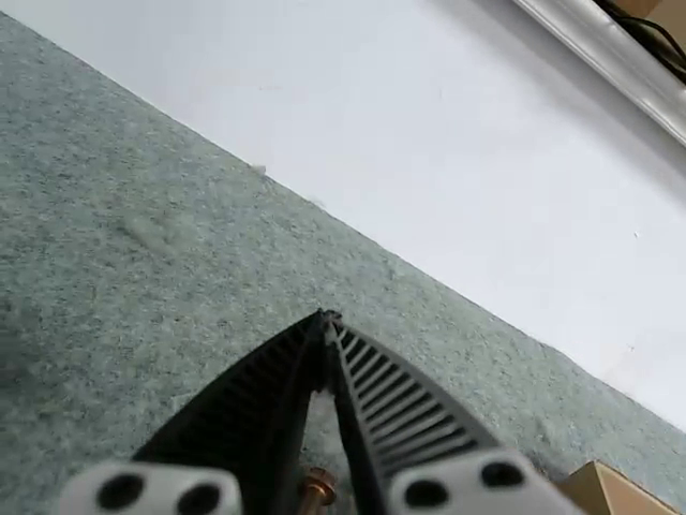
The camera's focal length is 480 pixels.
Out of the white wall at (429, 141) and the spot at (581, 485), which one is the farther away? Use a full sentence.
Seen from the camera, of the white wall at (429, 141) and the spot at (581, 485) the further one is the white wall at (429, 141).

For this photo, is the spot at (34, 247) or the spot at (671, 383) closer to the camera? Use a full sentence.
Of the spot at (34, 247) and the spot at (671, 383), the shallower in depth is the spot at (34, 247).

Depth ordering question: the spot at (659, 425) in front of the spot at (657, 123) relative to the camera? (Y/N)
N.

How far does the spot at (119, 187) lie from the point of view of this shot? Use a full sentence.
The spot at (119, 187) has a depth from the camera of 32.5 centimetres.

